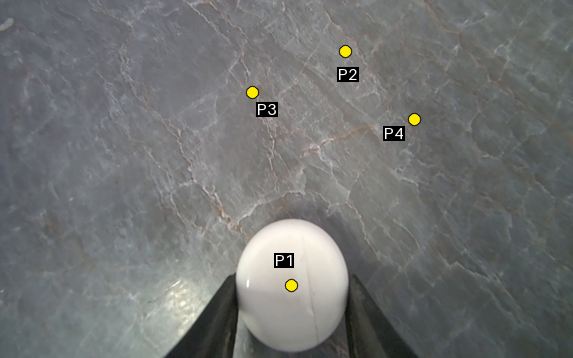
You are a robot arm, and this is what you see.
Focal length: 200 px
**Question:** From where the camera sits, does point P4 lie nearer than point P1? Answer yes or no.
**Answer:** no

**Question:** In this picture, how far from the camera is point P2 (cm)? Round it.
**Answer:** 13

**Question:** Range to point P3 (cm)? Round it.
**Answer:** 12

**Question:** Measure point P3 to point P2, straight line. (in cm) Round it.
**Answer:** 6

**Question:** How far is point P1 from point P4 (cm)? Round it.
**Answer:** 11

